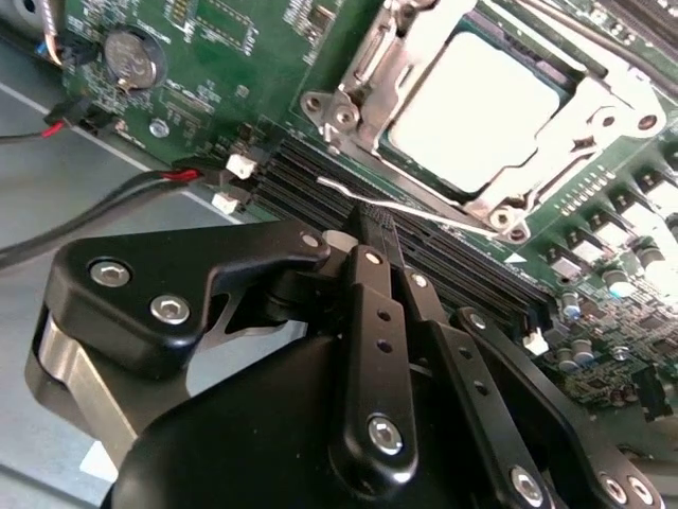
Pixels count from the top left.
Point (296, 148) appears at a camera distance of 16.2cm.
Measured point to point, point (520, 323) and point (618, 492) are 11.5cm apart.
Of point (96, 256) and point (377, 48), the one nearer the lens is point (96, 256).
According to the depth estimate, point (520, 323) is 18.7cm from the camera.
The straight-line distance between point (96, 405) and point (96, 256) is 2.5cm.
